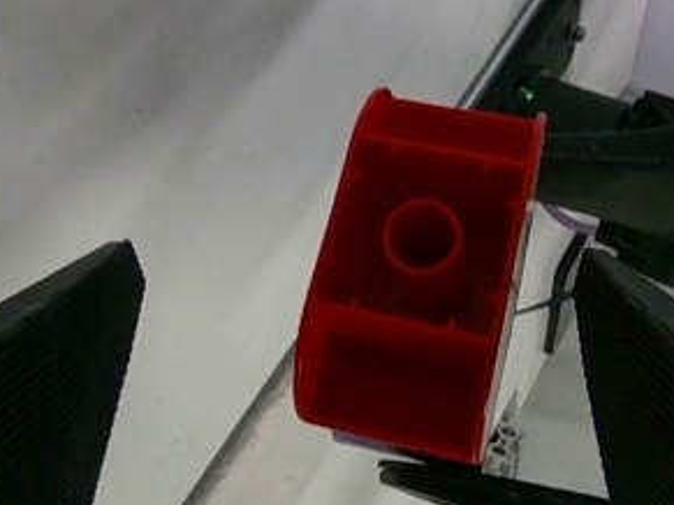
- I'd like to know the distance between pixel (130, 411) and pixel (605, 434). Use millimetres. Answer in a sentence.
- Taking depth into account, pixel (130, 411) and pixel (605, 434) are 177 mm apart.
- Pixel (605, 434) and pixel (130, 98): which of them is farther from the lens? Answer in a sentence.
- Comparing pixel (605, 434) with pixel (130, 98), the object at greater depth is pixel (130, 98).
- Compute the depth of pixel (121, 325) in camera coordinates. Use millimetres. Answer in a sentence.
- Along the camera's viewing axis, pixel (121, 325) is 144 mm out.
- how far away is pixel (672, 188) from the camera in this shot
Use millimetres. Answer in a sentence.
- The z-distance from the camera to pixel (672, 188) is 184 mm.
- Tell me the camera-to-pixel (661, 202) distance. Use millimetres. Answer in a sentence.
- From the viewpoint of this photo, pixel (661, 202) is 193 mm away.
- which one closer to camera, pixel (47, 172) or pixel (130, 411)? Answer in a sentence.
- Looking at pixel (47, 172) and pixel (130, 411), what sits nearer the lens is pixel (47, 172).
